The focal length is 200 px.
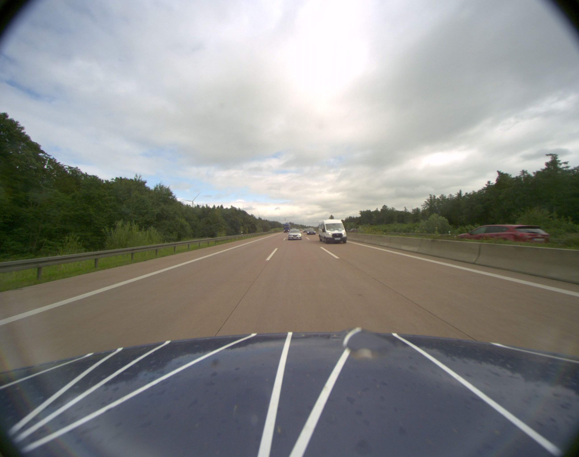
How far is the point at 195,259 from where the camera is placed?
1208 centimetres

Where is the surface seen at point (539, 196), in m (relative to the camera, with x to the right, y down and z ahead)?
(96.07, -13.10, 78.54)

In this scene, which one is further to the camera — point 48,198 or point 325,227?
point 48,198

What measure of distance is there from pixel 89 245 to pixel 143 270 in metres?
35.1

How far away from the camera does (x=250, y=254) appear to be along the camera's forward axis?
13189 millimetres

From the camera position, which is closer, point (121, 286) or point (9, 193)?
point (121, 286)

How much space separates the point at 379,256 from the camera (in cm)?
1098

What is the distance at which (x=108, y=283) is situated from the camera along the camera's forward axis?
6785 mm

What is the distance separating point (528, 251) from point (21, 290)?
15.3 metres

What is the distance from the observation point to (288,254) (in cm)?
1273

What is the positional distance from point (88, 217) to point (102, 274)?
34.9 metres

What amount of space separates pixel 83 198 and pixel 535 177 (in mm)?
121662

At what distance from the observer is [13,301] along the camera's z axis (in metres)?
5.22

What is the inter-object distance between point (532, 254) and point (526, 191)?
106383 mm

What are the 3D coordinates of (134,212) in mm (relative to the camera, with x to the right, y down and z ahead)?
(-28333, -3392, 36909)

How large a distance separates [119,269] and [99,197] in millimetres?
36574

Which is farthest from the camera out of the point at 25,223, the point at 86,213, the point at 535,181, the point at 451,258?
the point at 535,181

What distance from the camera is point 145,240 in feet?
73.3

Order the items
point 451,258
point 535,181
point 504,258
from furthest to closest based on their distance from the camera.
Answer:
1. point 535,181
2. point 451,258
3. point 504,258

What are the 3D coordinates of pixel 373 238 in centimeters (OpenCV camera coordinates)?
(724, 66, 1783)

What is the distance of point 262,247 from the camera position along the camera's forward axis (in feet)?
58.9

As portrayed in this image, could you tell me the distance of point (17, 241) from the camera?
105 ft

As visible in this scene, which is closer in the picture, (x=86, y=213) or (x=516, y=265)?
(x=516, y=265)
